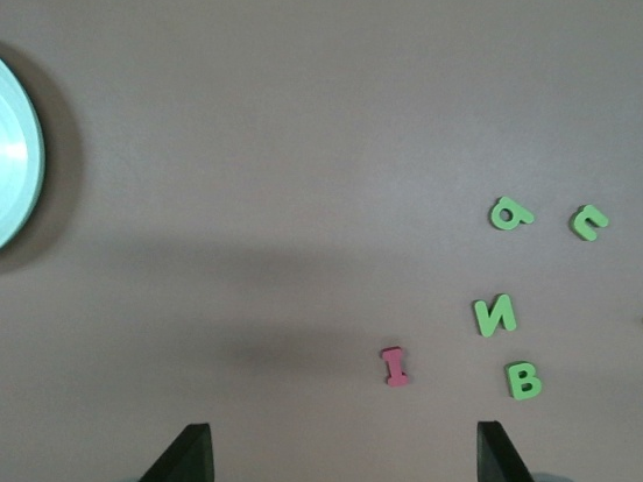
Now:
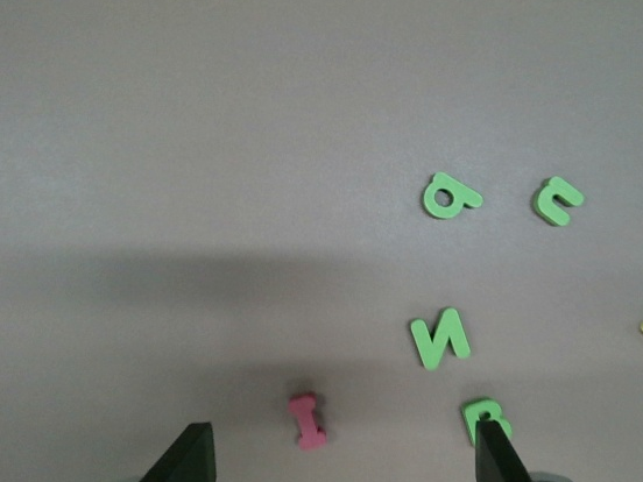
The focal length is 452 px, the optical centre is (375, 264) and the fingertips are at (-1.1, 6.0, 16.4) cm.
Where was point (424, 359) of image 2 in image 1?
[482, 329]
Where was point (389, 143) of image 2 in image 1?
[469, 173]
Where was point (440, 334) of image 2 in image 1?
[495, 313]
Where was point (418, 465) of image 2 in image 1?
[471, 405]
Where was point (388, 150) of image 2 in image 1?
[468, 178]
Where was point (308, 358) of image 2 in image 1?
[397, 322]
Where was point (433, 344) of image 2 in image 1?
[489, 319]
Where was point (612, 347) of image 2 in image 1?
[621, 333]
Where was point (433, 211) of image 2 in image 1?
[497, 224]
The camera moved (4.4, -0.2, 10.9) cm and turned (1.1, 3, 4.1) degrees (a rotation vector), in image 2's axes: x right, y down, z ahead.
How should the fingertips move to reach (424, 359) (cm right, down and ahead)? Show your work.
Match in image 1: (482, 329)
Lens distortion: small
Corrected for the turn = (482, 329) rotated by (-1.1, -3, -4.1) degrees = (462, 330)
Disparity in x = 462 - 424 = 38 px
Pixels from centre = 462 - 375 = 87 px
Depth = (focal length × move right - pixels from centre × move ahead) / disparity = (452 × 4.4 - 87 × 10.9) / 38 = (1988.8 - 948.3) / 38 = 1040.5 / 38 = 27.4 cm
Right of the camera = (x - centre x) × depth / focal length = (424 - 375) × 27.4 / 452 = 3.0 cm
Down from the camera = (y - centre y) × depth / focal length = (359 - 264) × 27.4 / 452 = 5.8 cm
From the fingertips = (right, down, depth) - fingertips = (3.0, 5.8, 27.4) - (-1.1, 6.0, 16.4) = (4.1, -0.2, 11.0) cm
Between the fingers? no
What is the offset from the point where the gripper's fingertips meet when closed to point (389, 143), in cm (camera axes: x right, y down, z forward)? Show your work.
Match in image 1: (469, 173)
Lens distortion: small
Corrected for the turn = (469, 173) rotated by (-1.1, -3, -4.1) degrees = (438, 177)
Disparity in x = 438 - 389 = 49 px
Pixels from centre = 438 - 375 = 63 px
Depth = (focal length × move right - pixels from centre × move ahead) / disparity = (452 × 4.4 - 63 × 10.9) / 49 = (1988.8 - 686.7) / 49 = 1302.1 / 49 = 26.6 cm
Right of the camera = (x - centre x) × depth / focal length = (389 - 375) × 26.6 / 452 = 0.8 cm
Down from the camera = (y - centre y) × depth / focal length = (143 - 264) × 26.6 / 452 = -7.1 cm
From the fingertips = (right, down, depth) - fingertips = (0.8, -7.1, 26.6) - (-1.1, 6.0, 16.4) = (1.9, -13.1, 10.2) cm
Between the fingers? no
